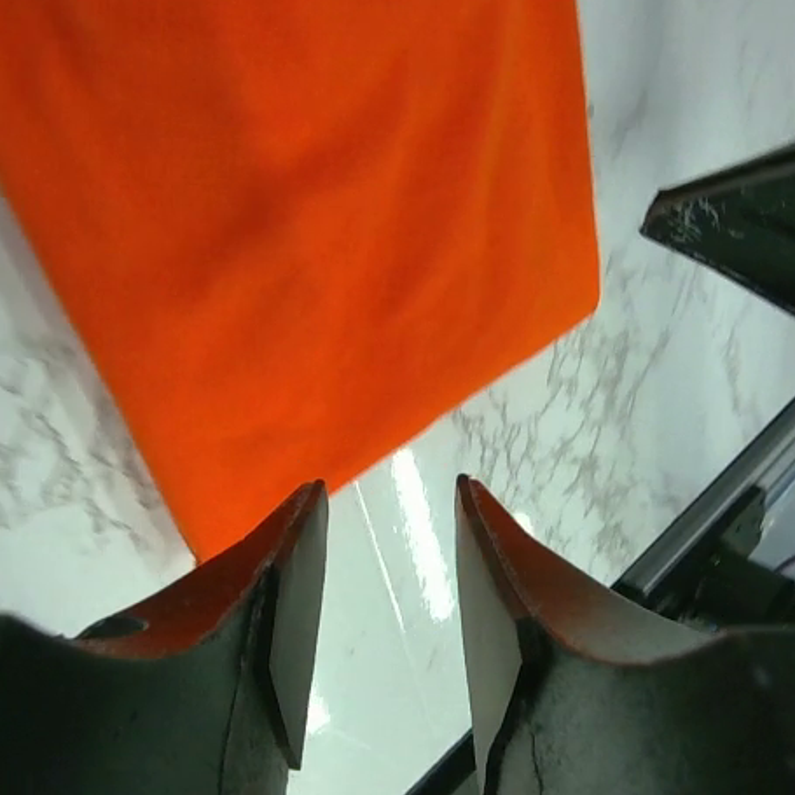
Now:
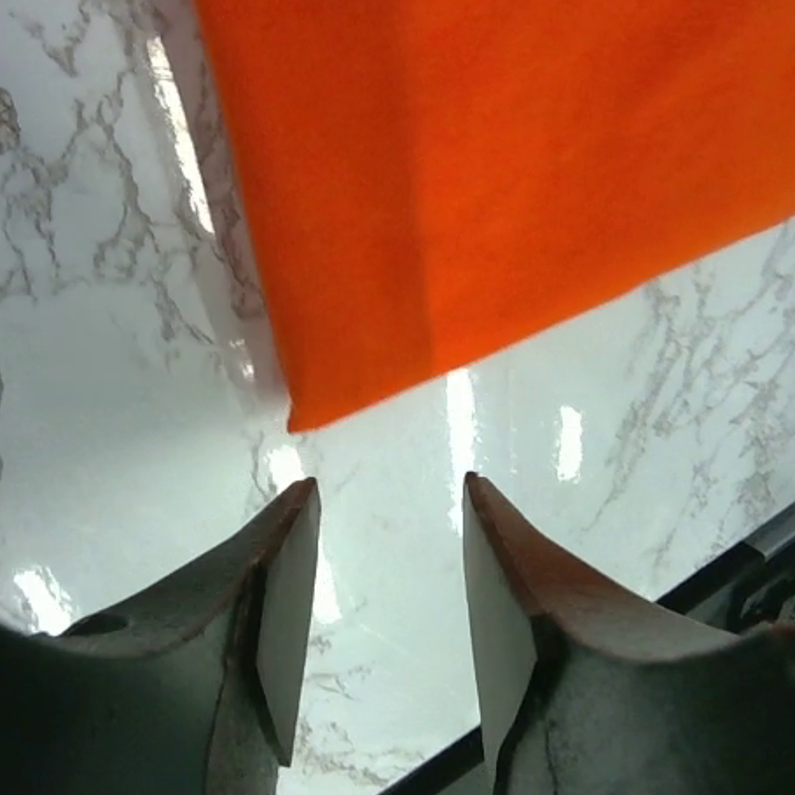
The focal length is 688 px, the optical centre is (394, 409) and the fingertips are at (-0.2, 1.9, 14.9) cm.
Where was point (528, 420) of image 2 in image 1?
[383, 529]
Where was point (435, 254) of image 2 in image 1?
[268, 435]
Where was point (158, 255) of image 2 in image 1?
[84, 482]
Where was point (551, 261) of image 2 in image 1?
[361, 421]
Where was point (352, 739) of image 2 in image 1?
out of view
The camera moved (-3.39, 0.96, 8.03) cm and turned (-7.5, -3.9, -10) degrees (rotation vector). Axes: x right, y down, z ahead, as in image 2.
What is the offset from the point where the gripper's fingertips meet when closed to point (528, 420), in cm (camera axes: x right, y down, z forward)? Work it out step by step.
Match in image 1: (383, 529)
Lens distortion: small
Without the rotation = (383, 529) rotated by (7.5, 3.9, 10) degrees = (417, 439)
Parallax in x = 417 - 528 = -111 px
Pixels from centre = 417 - 394 = 23 px
Depth = (focal length × move right - pixels from centre × move ahead) / parallax = (688 × (-3.39) - 23 × 8.03) / (-111) = (-2332.32 - 184.69) / (-111) = -2517.01 / (-111) = 22.7 cm
Right of the camera = (x - centre x) × depth / focal length = (528 - 394) × 22.7 / 688 = 4.4 cm
Down from the camera = (y - centre y) × depth / focal length = (420 - 409) × 22.7 / 688 = 0.4 cm
From the fingertips = (right, down, depth) - fingertips = (4.4, 0.4, 22.7) - (-0.2, 1.9, 14.9) = (4.6, -1.5, 7.8) cm
Would the fingertips close on that exact spot? no
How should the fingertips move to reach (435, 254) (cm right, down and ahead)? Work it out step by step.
Match in image 1: (268, 435)
Lens distortion: small
Without the rotation = (268, 435) rotated by (7.5, 3.9, 10) degrees = (320, 327)
Parallax in x = 320 - 435 = -115 px
Pixels from centre = 320 - 394 = -74 px
Depth = (focal length × move right - pixels from centre × move ahead) / parallax = (688 × (-3.39) - (-74) × 8.03) / (-115) = (-2332.32 - (-594.22)) / (-115) = -1738.1 / (-115) = 15.1 cm
Right of the camera = (x - centre x) × depth / focal length = (435 - 394) × 15.1 / 688 = 0.9 cm
Down from the camera = (y - centre y) × depth / focal length = (254 - 409) × 15.1 / 688 = -3.4 cm
From the fingertips = (right, down, depth) - fingertips = (0.9, -3.4, 15.1) - (-0.2, 1.9, 14.9) = (1.1, -5.3, 0.2) cm
Would the fingertips close on that exact spot? no
